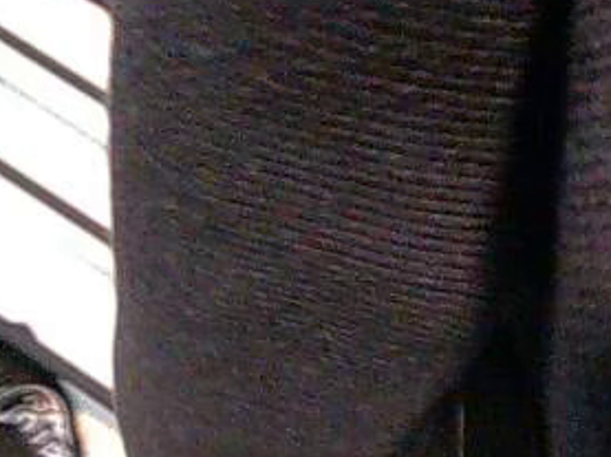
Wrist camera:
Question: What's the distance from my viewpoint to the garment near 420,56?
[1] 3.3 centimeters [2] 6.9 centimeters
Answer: 2

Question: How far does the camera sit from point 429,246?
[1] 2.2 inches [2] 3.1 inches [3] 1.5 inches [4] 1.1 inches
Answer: 2

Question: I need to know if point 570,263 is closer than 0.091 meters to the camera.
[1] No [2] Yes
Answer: 2

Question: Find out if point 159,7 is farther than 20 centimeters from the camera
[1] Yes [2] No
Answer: 2

